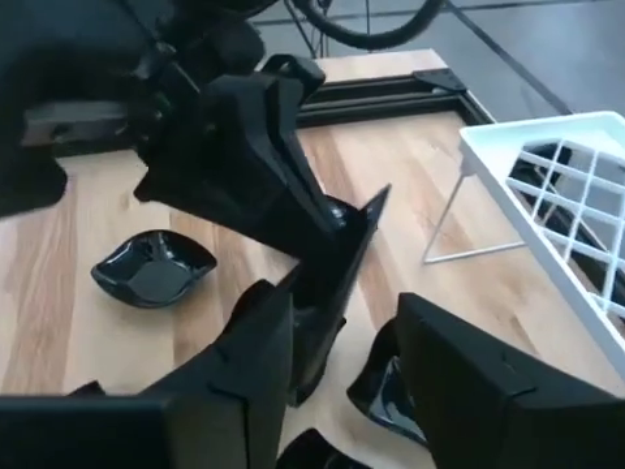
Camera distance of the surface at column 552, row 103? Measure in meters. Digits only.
2.305
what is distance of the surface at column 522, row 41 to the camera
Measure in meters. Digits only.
2.701
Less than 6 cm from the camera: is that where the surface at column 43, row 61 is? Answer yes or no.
no
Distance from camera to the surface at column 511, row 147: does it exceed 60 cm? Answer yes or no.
no
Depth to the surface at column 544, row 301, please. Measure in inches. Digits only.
15.7
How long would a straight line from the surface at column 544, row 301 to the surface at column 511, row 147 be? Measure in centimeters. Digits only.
17.7
